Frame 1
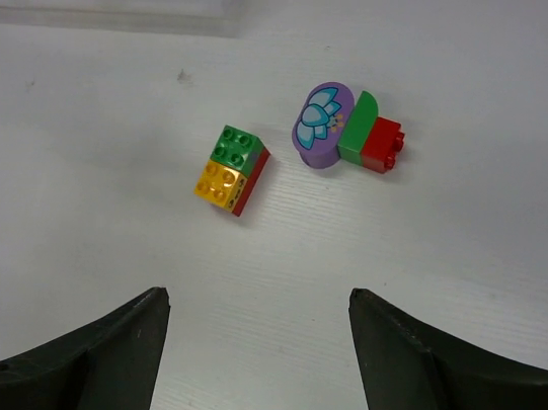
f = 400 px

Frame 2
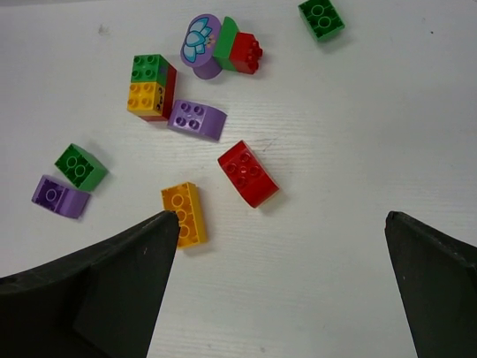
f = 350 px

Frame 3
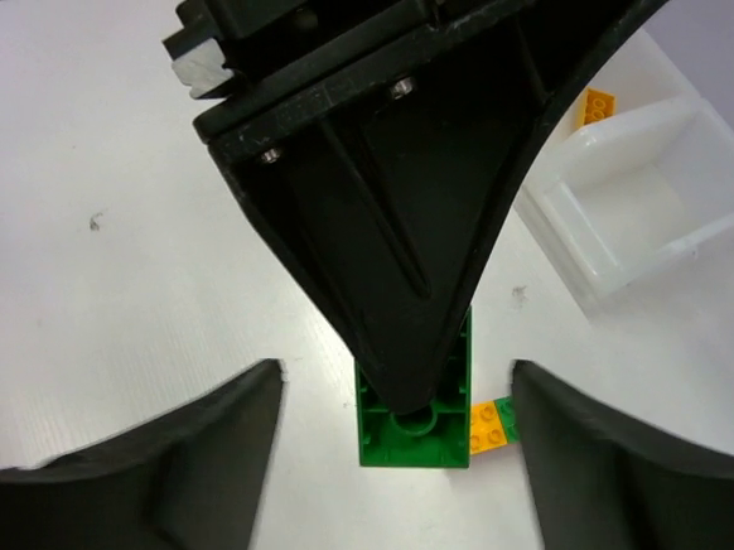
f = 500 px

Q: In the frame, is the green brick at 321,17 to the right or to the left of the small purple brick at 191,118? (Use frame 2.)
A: Right
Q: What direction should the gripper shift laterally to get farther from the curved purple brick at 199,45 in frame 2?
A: Right
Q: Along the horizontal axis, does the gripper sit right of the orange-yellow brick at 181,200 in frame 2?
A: Yes
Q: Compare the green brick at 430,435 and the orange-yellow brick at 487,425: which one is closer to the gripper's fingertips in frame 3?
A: The green brick
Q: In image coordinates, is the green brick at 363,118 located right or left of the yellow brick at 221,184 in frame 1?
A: Right
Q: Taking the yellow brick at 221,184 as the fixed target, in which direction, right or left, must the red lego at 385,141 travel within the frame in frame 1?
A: Left
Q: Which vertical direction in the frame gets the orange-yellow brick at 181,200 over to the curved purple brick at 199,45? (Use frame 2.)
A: Up
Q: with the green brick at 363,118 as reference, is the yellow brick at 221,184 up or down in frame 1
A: Down
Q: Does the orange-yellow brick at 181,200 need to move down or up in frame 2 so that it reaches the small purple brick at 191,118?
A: Up
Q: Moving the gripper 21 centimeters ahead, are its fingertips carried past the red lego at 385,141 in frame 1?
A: Yes
